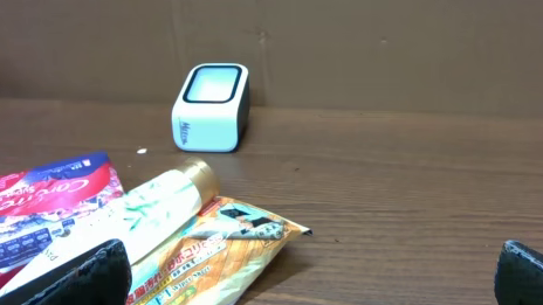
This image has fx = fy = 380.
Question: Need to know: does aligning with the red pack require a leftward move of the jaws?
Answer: yes

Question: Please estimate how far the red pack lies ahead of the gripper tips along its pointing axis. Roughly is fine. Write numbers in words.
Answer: seven inches

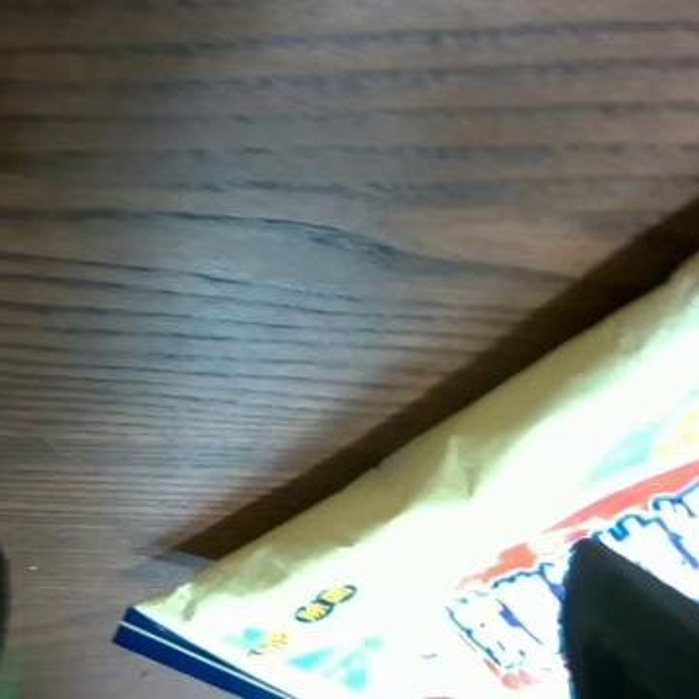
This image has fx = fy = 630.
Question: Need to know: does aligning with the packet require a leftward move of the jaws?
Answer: no

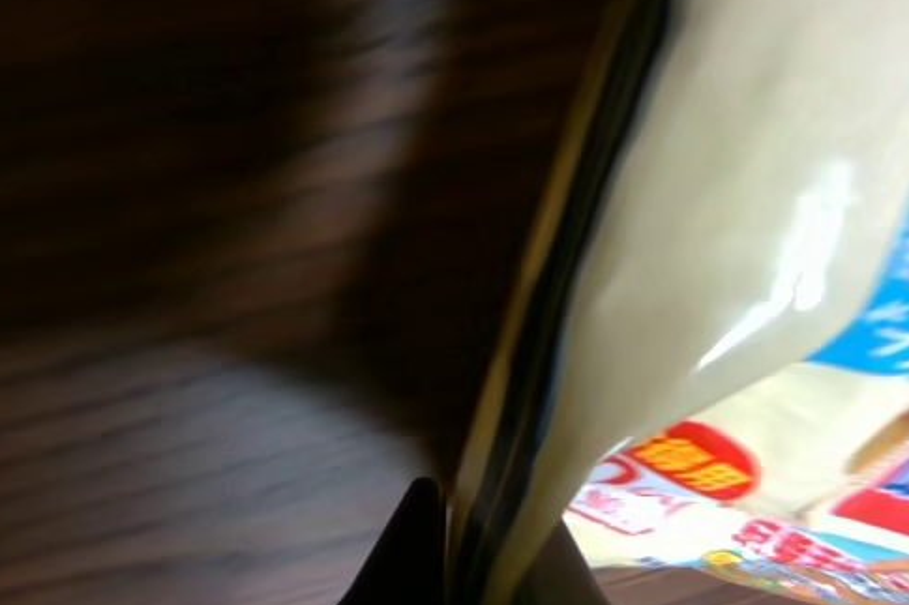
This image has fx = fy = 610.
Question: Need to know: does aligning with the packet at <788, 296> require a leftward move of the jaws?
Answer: no

